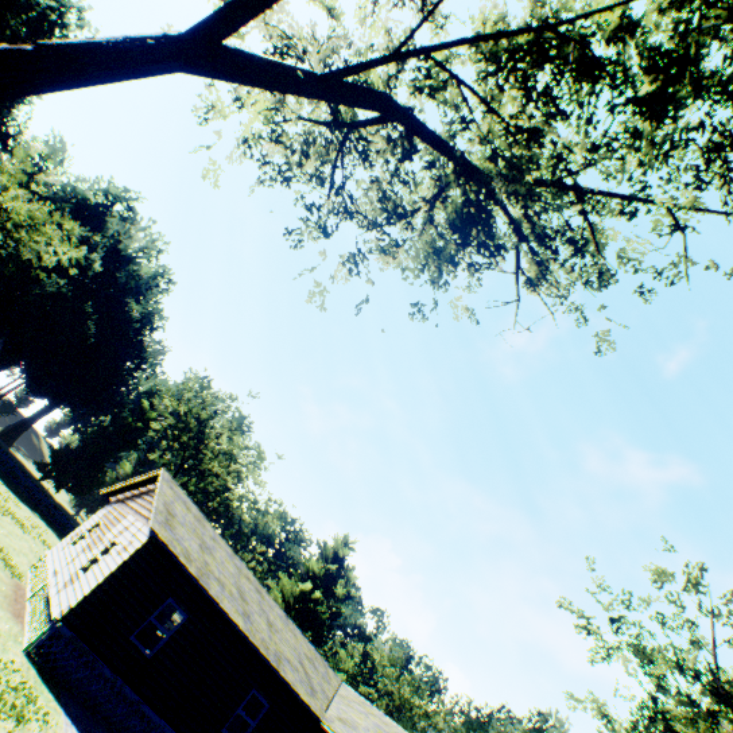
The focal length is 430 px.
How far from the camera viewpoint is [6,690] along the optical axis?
9373mm

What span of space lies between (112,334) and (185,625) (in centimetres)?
5420

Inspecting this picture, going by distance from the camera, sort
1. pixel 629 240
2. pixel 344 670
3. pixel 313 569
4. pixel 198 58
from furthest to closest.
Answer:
pixel 344 670, pixel 313 569, pixel 629 240, pixel 198 58

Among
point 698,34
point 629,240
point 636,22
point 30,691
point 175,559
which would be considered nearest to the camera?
point 698,34

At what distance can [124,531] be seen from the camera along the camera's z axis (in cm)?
1645

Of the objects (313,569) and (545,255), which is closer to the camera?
(545,255)

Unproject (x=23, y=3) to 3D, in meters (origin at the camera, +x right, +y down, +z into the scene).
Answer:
(-36.95, -39.00, 44.74)

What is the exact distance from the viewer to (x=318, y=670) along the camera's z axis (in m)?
20.5

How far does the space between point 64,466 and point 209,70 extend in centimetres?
8081

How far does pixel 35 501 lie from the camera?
4122 cm

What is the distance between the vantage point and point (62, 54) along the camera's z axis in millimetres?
4975

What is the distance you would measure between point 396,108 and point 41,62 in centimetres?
667

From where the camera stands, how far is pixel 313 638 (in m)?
62.2

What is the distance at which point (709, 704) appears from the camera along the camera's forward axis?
75.9 feet

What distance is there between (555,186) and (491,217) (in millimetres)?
1827

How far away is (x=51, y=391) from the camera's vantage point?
59.1 metres

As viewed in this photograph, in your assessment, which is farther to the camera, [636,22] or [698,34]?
[636,22]

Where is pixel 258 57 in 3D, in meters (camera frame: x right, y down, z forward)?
(-1.76, -4.94, 6.87)

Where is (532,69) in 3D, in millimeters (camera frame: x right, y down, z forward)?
(3806, -6854, 10261)

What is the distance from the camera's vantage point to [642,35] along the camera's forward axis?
359 inches

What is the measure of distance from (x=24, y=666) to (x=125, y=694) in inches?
138

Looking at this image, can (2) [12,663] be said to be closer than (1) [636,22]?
No

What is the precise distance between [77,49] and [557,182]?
10812 millimetres
